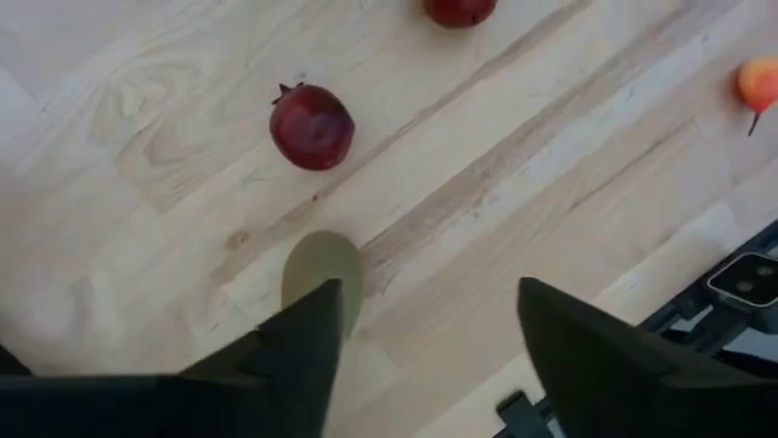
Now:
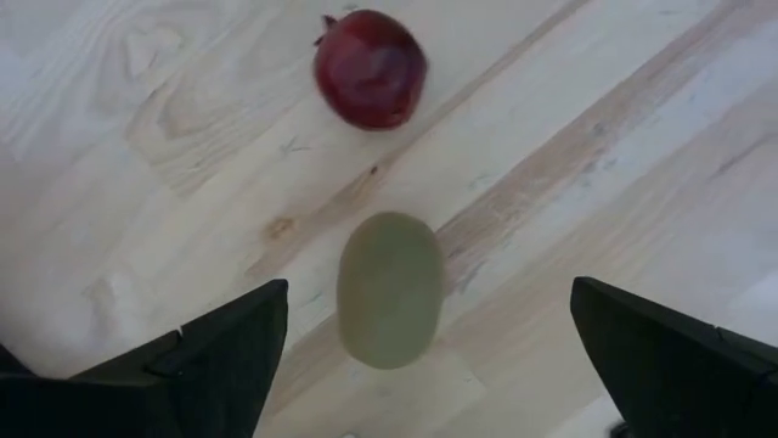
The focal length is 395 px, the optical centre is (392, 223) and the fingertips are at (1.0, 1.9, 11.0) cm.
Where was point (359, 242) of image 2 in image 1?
[301, 253]
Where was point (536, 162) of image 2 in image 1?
[439, 197]
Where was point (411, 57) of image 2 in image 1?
[342, 121]
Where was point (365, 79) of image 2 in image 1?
[307, 136]
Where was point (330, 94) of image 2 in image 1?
[281, 145]
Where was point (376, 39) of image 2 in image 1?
[316, 108]
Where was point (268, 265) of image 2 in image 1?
[228, 270]
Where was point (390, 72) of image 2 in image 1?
[326, 131]
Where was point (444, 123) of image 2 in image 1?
[369, 165]
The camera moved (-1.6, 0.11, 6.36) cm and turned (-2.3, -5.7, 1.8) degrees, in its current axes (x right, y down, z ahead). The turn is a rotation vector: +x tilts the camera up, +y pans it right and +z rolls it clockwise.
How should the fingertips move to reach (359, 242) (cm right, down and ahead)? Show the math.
Match in image 1: (301, 253)
Lens distortion: small, but the parallax is too slight for a reliable depth
Estimated depth ≈ 20.3 cm
Right of the camera = (x − centre x) × depth ÷ focal length = (359 − 392) × 20.3 ÷ 395 = -1.7 cm
Down from the camera = (y − centre y) × depth ÷ focal length = (242 − 223) × 20.3 ÷ 395 = 1.0 cm
Offset = (right, down, depth) − fingertips = (-1.7, 1.0, 20.3) − (1.0, 1.9, 11.0) = (-2.7, -0.9, 9.3) cm
Would the fingertips close on that exact spot? no
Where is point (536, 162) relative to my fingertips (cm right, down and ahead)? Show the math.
Match in image 1: (439, 197)
Lens distortion: small
Corrected for the turn = (439, 197) rotated by (2.3, 5.7, -1.8) degrees = (479, 178)
Disparity in x = 479 − 536 = -57 px
Pixels from centre = 479 − 392 = 87 px
Depth = (focal length × move right − pixels from centre × move ahead) ÷ disparity = (395 × (-1.6) − 87 × 6.36) ÷ (-57) = (-632 − 553.32) ÷ (-57) = -1185.32 ÷ (-57) = 20.8 cm
Right of the camera = (x − centre x) × depth ÷ focal length = (536 − 392) × 20.8 ÷ 395 = 7.6 cm
Down from the camera = (y − centre y) × depth ÷ focal length = (162 − 223) × 20.8 ÷ 395 = -3.2 cm
Offset = (right, down, depth) − fingertips = (7.6, -3.2, 20.8) − (1.0, 1.9, 11.0) = (6.6, -5.1, 9.8) cm
Would the fingertips close on that exact spot? no
